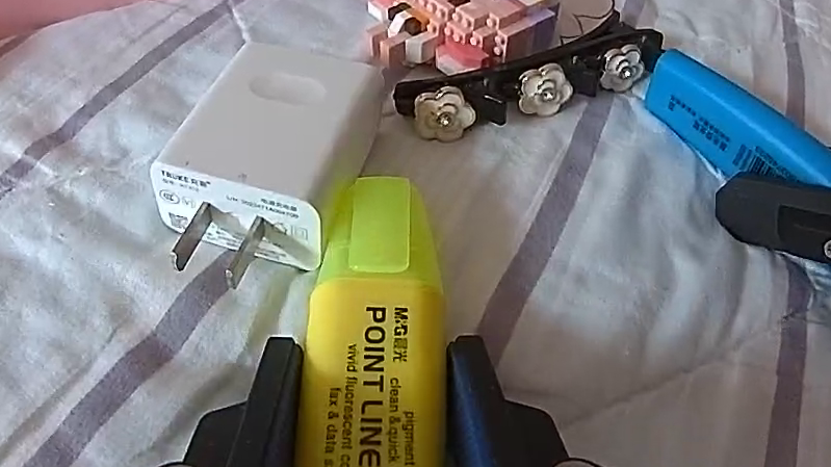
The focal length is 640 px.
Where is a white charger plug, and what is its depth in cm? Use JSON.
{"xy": [269, 146], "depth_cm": 13.2}
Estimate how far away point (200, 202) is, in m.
0.129
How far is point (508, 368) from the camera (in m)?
0.118
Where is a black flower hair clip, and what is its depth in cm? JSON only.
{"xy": [529, 88], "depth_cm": 16.7}
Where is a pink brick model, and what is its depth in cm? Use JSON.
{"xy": [467, 5], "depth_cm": 17.6}
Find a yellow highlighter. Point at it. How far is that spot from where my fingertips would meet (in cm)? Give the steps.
Where the fingertips would meet: at (366, 361), depth ~ 13.1 cm
Yellow highlighter: at (373, 426), depth ~ 9.9 cm
Forward = object depth - fingertip depth = 9.9 - 13.1 = -3.2 cm
Right of the fingertips ~ 0.1 cm
Down from the fingertips ~ 0.3 cm
Total distance = sqrt(forward**2 + right**2 + down**2) = sqrt((-3.2)**2 + 0.1**2 + 0.3**2) = 3.2 cm
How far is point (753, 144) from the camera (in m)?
0.145
